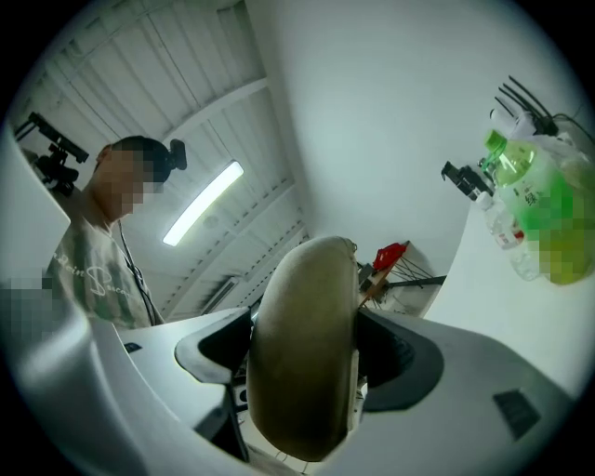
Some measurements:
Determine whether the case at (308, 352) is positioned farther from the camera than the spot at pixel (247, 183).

No.

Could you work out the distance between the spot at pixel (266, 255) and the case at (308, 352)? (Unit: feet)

13.7 ft.

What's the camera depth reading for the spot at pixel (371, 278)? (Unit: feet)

5.3 ft.

